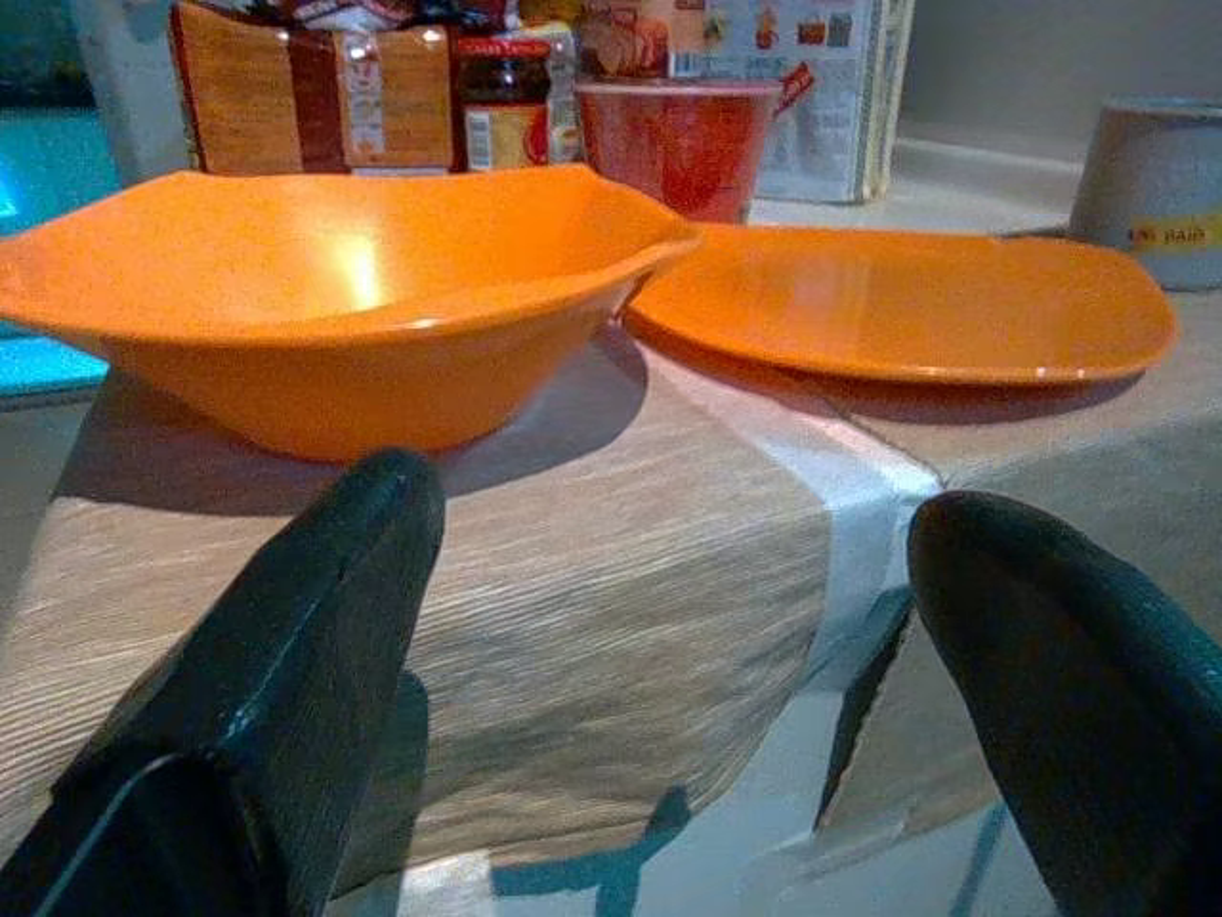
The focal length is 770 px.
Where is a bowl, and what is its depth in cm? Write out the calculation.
Pixel: (680, 142)
Opposite edges: (587, 150), (762, 150)
Apparent size = 762 − 587 = 175 px
Actual size ≈ 10.8 cm
Depth = focal length × actual size ÷ apparent size = 770 × 10.8 ÷ 175 = 47.5 cm
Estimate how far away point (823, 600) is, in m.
0.21
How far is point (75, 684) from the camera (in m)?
0.14
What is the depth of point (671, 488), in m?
0.21
